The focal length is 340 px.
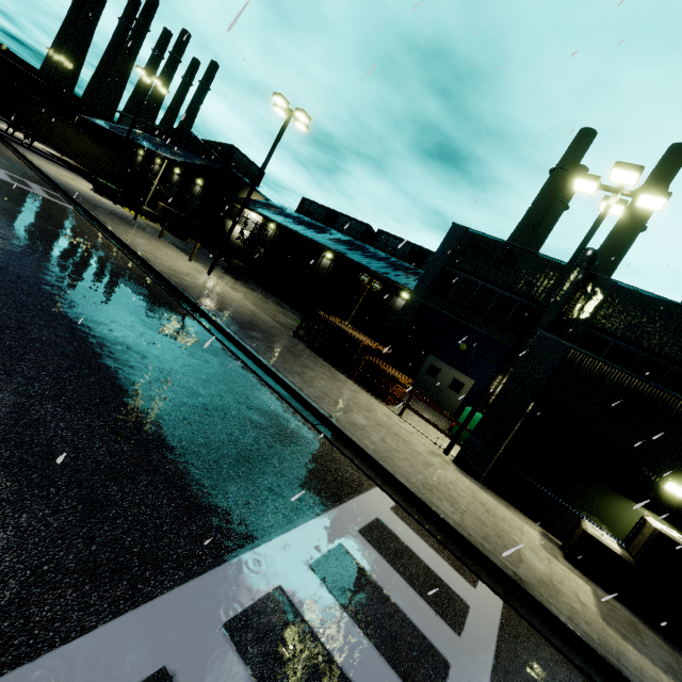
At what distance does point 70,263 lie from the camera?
9.84 m

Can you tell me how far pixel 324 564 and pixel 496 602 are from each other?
346 cm

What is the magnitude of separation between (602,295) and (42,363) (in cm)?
2072

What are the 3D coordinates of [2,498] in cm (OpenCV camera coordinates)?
(-313, 145, 315)

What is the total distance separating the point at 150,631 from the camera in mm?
2826

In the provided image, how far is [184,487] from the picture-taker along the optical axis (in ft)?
14.6

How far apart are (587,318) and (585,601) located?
13551 mm

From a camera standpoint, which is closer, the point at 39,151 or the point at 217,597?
the point at 217,597

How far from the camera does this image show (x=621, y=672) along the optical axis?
5367mm

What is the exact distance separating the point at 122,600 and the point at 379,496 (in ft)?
16.4

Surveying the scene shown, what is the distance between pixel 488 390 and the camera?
36.5 ft

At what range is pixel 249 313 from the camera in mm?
15625

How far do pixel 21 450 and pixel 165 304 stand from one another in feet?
26.7

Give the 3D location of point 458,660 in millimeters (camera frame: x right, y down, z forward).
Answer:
(1469, 3981, 4254)

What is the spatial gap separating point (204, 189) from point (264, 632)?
4074 cm

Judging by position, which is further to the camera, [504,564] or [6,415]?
[504,564]

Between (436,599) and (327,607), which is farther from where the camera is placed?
(436,599)

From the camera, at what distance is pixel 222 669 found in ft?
9.34

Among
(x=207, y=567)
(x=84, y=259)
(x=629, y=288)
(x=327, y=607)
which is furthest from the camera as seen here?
(x=629, y=288)

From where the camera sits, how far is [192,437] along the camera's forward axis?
5.48 metres

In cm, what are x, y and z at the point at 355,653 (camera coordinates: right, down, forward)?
(15, 331, 360)

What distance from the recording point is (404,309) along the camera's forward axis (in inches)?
842

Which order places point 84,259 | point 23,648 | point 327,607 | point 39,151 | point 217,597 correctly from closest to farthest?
point 23,648 < point 217,597 < point 327,607 < point 84,259 < point 39,151
